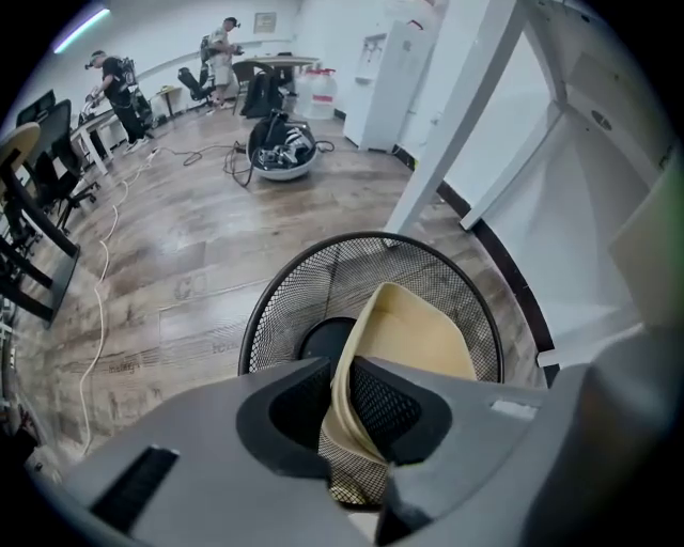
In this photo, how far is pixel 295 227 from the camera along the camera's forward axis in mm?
503

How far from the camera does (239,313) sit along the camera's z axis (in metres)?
0.352

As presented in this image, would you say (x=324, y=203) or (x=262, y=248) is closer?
(x=262, y=248)

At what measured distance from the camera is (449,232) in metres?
0.633

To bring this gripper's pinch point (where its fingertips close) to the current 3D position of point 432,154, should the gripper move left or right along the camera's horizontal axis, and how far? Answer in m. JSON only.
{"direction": "right", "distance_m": 0.184}

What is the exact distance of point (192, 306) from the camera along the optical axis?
0.333 m

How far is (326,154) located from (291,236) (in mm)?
661

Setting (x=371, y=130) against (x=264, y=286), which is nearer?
(x=264, y=286)

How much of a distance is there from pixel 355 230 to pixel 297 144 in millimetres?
515

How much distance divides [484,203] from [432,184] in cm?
48.4

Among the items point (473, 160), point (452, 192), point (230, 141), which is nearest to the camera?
point (473, 160)

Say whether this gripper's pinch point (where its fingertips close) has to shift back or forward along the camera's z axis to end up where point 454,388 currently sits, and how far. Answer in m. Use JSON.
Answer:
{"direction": "back", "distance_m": 0.050}

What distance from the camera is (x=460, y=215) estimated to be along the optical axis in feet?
2.360

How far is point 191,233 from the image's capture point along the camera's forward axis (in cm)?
43.1

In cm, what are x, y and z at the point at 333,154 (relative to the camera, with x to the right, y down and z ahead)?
(-4.0, -70.9, 81.2)

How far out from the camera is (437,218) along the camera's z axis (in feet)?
2.184

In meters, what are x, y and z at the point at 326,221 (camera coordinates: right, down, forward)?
(-0.049, -0.185, 0.534)

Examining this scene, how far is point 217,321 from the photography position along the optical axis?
13.08 inches

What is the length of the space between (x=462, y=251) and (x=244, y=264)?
80.8cm

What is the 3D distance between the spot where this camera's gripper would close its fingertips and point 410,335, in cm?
9.4

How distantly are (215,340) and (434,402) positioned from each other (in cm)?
43.5

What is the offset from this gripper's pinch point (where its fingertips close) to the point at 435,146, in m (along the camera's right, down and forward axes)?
(0.186, -0.318, 0.141)

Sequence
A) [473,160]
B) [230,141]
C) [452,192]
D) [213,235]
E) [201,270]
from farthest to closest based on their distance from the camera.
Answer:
[230,141]
[452,192]
[473,160]
[213,235]
[201,270]

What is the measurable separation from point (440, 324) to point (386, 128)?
3.958 feet

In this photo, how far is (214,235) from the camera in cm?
44.0

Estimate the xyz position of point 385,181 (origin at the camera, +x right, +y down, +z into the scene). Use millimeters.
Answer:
(226, -484, 740)
